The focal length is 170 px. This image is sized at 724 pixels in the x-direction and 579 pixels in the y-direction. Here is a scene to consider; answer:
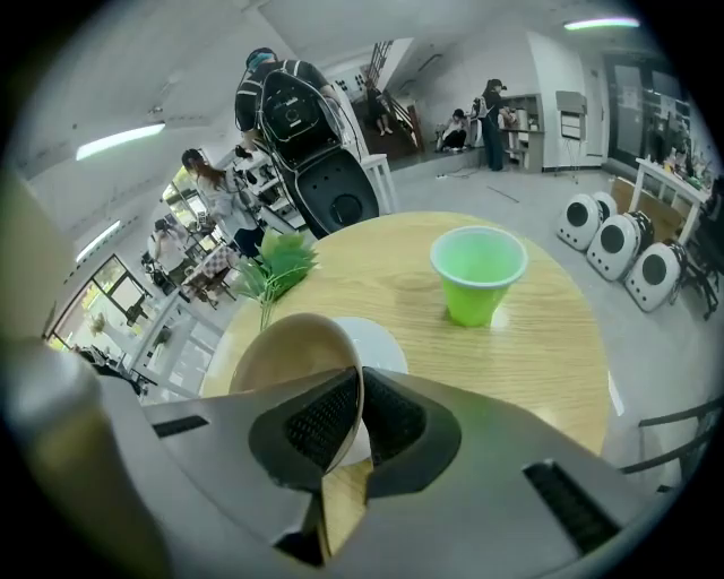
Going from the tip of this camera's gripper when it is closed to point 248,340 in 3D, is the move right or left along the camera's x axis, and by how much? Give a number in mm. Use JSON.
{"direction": "left", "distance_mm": 198}

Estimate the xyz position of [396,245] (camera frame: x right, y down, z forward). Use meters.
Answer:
(0.061, -0.068, 0.297)

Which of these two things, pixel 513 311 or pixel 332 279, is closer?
pixel 513 311

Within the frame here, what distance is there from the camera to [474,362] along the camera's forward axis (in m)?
0.13

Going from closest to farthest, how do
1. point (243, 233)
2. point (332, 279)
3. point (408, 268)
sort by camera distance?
point (408, 268) < point (332, 279) < point (243, 233)

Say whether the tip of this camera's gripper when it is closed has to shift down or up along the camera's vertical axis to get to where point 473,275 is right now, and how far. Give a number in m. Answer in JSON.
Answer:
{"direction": "up", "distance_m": 0.061}

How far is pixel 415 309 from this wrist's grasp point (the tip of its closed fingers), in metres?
0.11

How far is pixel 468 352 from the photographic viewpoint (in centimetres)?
13.7

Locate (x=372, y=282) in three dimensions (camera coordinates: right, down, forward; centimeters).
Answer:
(1.6, -0.3, 25.3)

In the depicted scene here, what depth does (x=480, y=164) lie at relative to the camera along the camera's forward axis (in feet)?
8.21

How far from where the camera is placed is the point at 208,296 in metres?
2.10

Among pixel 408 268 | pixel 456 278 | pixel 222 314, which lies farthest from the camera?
pixel 222 314

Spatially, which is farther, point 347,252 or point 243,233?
point 243,233

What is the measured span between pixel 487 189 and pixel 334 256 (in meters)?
2.52

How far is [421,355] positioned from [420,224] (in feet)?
0.85

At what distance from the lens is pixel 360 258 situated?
310 millimetres

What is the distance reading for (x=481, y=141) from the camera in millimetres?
2550

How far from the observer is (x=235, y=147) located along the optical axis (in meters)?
1.82

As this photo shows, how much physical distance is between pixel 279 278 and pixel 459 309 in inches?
11.25

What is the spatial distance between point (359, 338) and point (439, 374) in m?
0.09

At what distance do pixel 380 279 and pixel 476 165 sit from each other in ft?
12.77

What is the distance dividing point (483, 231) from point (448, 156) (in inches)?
143.42

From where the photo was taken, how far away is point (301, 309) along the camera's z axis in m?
0.27

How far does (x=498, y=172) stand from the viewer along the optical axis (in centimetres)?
206.8

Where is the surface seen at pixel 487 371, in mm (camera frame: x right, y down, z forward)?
(108, 76, 119)

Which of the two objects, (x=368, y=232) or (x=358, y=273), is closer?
(x=358, y=273)

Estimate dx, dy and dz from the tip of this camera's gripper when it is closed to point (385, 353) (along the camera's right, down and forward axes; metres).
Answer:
(0.030, 0.018, 0.059)
